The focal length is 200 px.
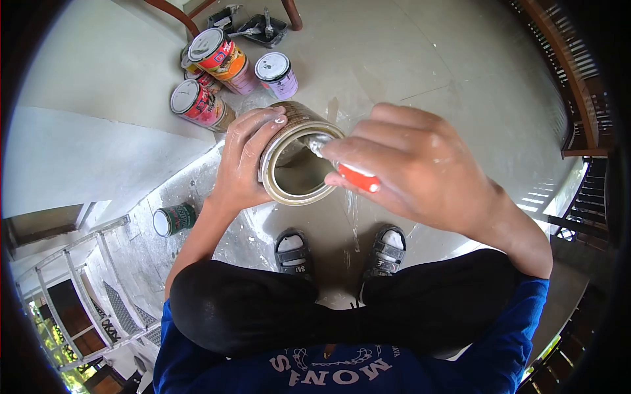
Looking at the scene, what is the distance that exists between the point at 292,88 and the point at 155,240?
87.4cm

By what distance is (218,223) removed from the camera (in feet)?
0.833

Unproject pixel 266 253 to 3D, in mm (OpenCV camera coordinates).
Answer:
(-152, 188, 641)

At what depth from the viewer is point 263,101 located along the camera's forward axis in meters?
0.601

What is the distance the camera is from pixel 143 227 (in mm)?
720

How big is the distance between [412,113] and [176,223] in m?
0.690

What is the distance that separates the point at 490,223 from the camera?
108 millimetres

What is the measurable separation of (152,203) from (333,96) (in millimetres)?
866

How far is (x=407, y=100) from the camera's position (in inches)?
21.64

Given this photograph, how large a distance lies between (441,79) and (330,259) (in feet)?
2.463

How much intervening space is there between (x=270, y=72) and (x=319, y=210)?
41.8 centimetres

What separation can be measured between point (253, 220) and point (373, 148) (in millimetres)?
575

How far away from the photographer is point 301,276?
1.751 ft

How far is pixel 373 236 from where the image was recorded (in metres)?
0.598

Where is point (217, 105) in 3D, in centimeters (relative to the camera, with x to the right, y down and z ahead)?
(-26.4, -25.4, 47.7)

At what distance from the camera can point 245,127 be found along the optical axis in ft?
0.580

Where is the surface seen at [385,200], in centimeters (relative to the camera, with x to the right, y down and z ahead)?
(5.1, 0.3, 13.6)

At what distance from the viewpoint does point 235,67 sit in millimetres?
437
